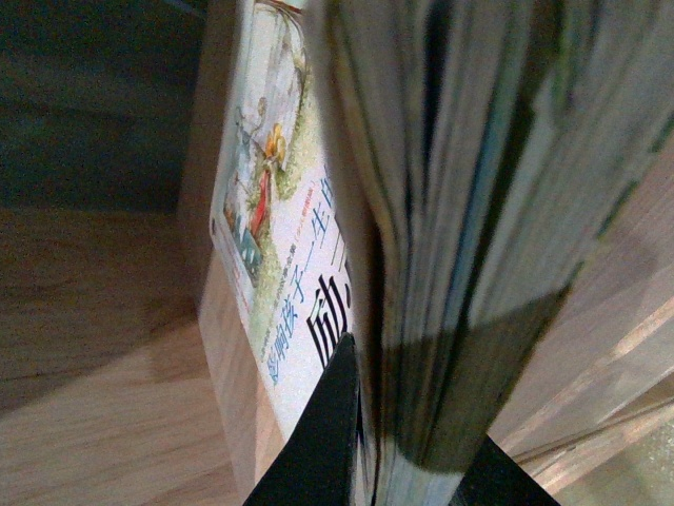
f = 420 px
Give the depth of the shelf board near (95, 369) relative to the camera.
25.9 cm
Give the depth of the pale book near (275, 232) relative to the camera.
14.8 cm
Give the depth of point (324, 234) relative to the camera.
11.6 cm
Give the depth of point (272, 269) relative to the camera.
15.2 cm
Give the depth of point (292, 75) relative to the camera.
13.3 cm
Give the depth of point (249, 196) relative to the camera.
17.3 cm
